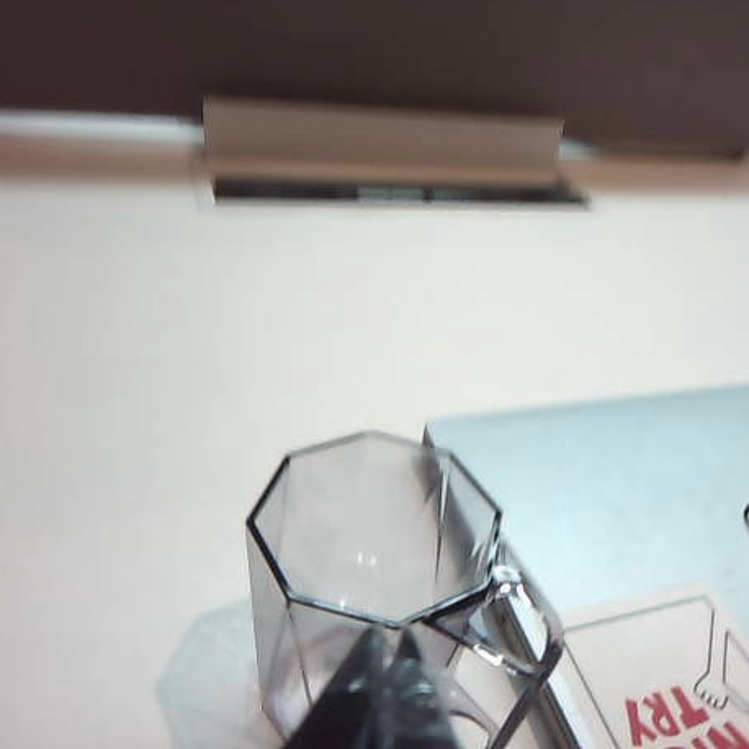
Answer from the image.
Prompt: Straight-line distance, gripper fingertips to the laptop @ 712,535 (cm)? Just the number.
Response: 31.5

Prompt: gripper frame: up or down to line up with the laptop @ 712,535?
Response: down

